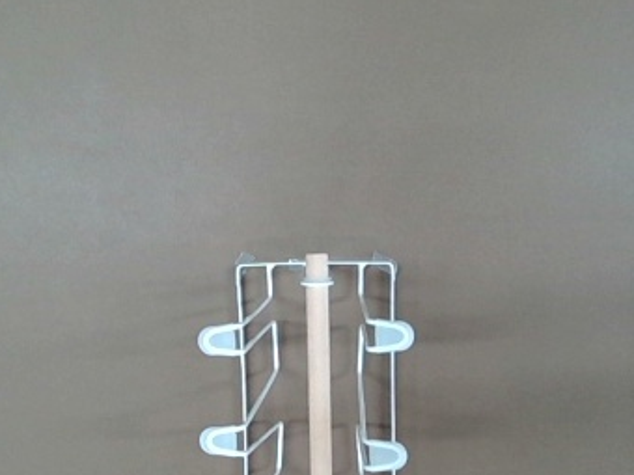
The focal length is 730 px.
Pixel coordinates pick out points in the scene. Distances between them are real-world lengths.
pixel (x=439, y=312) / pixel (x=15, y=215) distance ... 36.9 centimetres
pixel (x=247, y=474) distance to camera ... 61.8 centimetres
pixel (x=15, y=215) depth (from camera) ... 61.5 centimetres
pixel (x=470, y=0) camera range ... 61.6 centimetres
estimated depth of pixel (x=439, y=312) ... 61.8 centimetres
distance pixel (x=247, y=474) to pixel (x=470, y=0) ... 44.2 centimetres
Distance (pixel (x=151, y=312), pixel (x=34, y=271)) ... 10.6 centimetres
